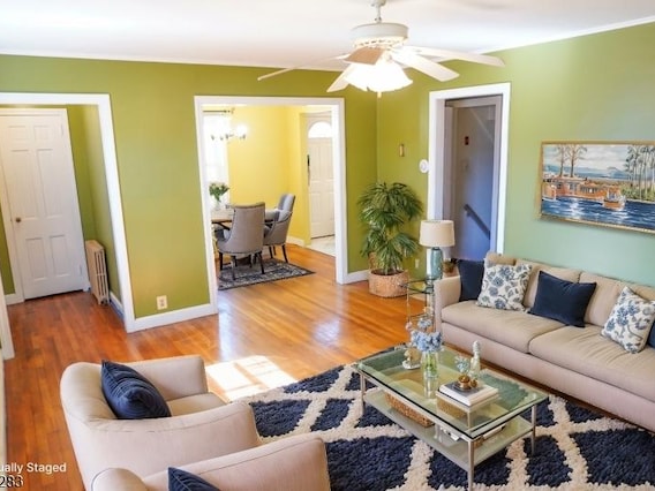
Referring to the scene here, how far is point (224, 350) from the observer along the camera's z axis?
170 inches

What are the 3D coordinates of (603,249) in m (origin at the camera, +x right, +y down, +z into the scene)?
(2.17, 0.03, 3.81)

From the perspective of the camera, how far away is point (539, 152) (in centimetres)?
418

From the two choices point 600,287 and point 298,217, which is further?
point 298,217

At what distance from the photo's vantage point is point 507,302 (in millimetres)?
3837

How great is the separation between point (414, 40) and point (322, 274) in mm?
3564

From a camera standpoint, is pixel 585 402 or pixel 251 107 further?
pixel 251 107

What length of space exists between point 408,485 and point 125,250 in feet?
11.2

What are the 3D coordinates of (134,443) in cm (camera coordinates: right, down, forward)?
(-76, 78, 192)

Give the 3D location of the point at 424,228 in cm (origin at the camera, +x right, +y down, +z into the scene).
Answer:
(90, -16, 450)

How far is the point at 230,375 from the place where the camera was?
385 centimetres

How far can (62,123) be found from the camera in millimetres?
5820

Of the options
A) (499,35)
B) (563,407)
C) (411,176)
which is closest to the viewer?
(563,407)

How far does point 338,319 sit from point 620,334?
2.57 meters

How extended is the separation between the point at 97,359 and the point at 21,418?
38.5 inches

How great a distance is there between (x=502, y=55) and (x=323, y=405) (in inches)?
133

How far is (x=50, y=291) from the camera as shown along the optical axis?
604 centimetres

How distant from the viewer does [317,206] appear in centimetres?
890

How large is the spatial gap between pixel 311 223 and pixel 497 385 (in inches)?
249

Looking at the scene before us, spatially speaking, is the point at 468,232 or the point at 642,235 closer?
the point at 642,235

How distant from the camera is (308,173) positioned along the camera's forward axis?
8.43 m

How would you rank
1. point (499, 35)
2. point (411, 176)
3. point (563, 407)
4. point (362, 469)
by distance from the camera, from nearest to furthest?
point (362, 469) < point (563, 407) < point (499, 35) < point (411, 176)

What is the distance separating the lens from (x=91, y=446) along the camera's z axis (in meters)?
1.91
